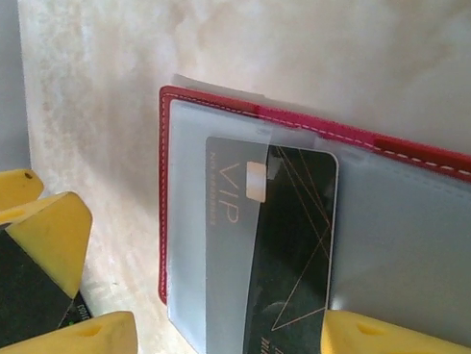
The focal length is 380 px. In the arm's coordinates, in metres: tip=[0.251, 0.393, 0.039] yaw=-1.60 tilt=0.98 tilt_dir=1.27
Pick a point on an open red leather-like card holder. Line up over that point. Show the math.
Open red leather-like card holder: at (439, 251)
Spot straight below the gripper: (301, 299)
Offset right in the image ≈ 0.034 m
Offset up in the image ≈ 0.025 m
Image right, in the arm's axes = (cos(yaw), sin(yaw)) = (cos(-1.60), sin(-1.60)) = (-0.029, -1.000)
Image up, in the arm's axes = (-sin(yaw), cos(yaw)) = (1.000, -0.029)
Move = offset right × image right + offset up × image up = 0.034 × (-0.029, -1.000) + 0.025 × (1.000, -0.029) = (0.024, -0.035) m
Target = tip + move = (0.251, 0.393) + (0.024, -0.035) = (0.275, 0.358) m
Distance to move = √(0.024² + (-0.035)²) = 0.042 m
Already lined up (within 0.02 m)? 0.042 ≥ 0.02, so no
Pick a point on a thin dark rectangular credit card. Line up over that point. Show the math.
Thin dark rectangular credit card: at (281, 270)
Spot straight below the gripper: (301, 299)
Offset right in the image ≈ -0.008 m
Offset up in the image ≈ 0.005 m
Image right, in the arm's axes = (cos(yaw), sin(yaw)) = (cos(-1.60), sin(-1.60)) = (-0.029, -1.000)
Image up, in the arm's axes = (-sin(yaw), cos(yaw)) = (1.000, -0.029)
Move = offset right × image right + offset up × image up = -0.008 × (-0.029, -1.000) + 0.005 × (1.000, -0.029) = (0.005, 0.008) m
Target = tip + move = (0.251, 0.393) + (0.005, 0.008) = (0.256, 0.401) m
Distance to move = √(0.005² + 0.008²) = 0.009 m
Already lined up (within 0.02 m)? 0.009 < 0.02, so yes
